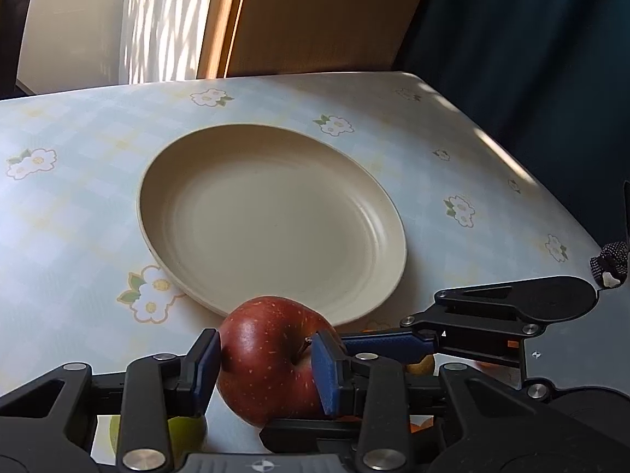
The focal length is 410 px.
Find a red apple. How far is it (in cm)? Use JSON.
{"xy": [264, 379], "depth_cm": 15.1}
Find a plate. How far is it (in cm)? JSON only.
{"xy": [245, 211], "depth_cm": 30.4}
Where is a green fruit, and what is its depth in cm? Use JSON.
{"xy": [188, 431], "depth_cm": 15.4}
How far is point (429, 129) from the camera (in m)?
0.486
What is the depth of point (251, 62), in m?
0.496
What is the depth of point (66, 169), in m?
0.297
